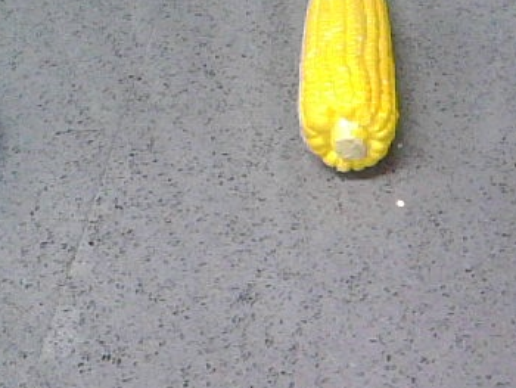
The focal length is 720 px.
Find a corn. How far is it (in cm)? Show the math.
Location: (347, 67)
Edges: (301, 58), (392, 58)
Size in the image = 392 - 301 = 91 px
True size ≈ 4.7 cm
Depth = focal length * true size / size in the image = 720 * 4.7 / 91 = 37.2 cm
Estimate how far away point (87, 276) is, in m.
0.34
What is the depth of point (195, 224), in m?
0.36
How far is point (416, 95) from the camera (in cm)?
41.5
